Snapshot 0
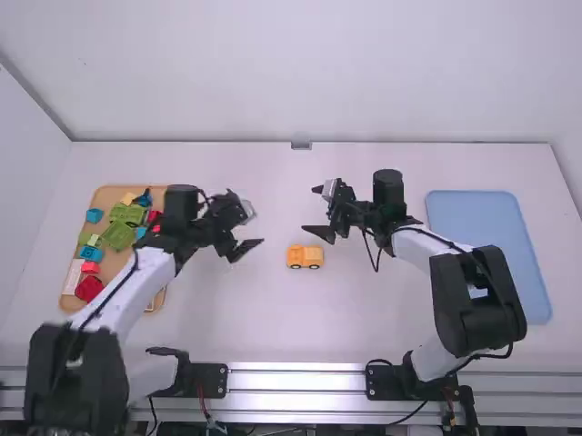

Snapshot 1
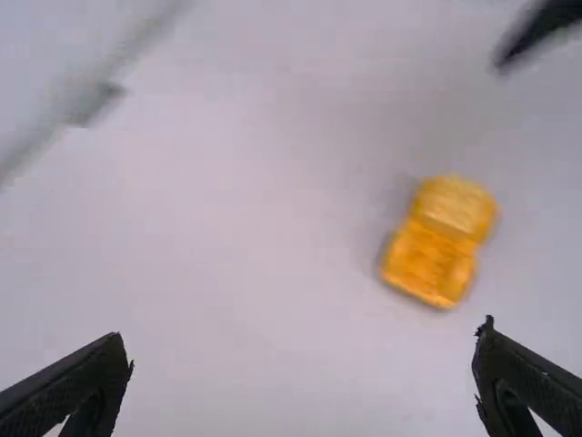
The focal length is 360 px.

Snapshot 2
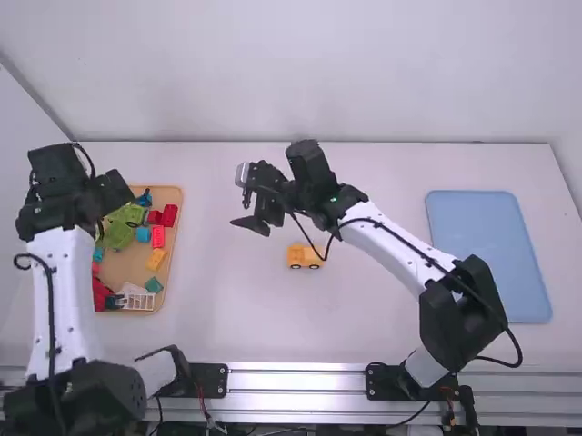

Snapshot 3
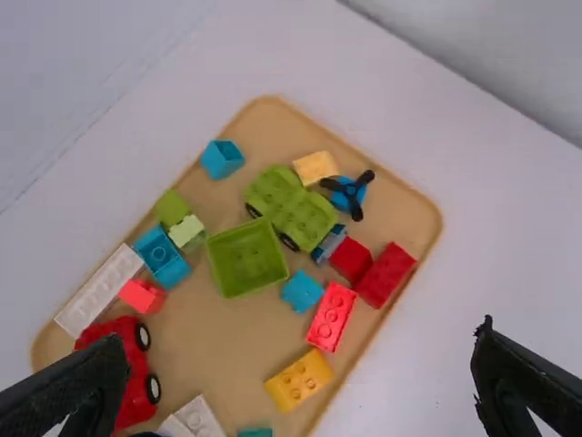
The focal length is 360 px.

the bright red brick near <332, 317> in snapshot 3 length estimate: 64 millimeters
